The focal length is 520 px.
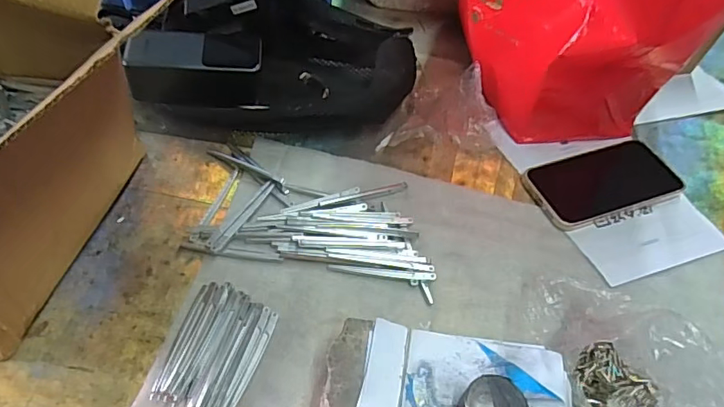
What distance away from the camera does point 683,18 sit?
1.423ft

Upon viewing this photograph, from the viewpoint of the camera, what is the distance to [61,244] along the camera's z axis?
0.36 m

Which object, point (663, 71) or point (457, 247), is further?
point (663, 71)

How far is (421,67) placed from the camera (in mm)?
580

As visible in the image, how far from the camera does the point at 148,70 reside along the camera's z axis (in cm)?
49.2

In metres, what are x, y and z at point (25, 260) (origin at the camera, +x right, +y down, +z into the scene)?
(-0.220, 0.038, 0.320)

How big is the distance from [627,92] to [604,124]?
0.04 m

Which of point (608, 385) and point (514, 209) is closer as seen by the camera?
point (608, 385)

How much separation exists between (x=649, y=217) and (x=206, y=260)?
40.4cm

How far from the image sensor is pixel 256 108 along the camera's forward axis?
52.6 cm

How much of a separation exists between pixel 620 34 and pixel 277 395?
392 millimetres

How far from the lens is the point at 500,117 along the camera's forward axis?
554 millimetres

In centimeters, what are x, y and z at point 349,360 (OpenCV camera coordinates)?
(-0.9, 10.7, 34.4)

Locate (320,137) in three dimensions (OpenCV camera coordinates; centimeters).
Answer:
(-4.3, -6.5, 51.8)

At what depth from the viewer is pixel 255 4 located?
1.661ft

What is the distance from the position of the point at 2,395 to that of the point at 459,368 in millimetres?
316

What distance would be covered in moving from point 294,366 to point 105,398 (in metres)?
0.14

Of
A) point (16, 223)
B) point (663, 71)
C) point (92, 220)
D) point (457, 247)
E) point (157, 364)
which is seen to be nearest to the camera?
point (16, 223)

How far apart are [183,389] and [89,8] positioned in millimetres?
276

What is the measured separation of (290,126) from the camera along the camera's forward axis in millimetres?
520

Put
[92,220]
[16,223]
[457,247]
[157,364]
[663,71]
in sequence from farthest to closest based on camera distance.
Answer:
[663,71], [457,247], [92,220], [157,364], [16,223]

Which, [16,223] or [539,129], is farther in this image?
[539,129]

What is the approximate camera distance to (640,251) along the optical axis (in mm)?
475
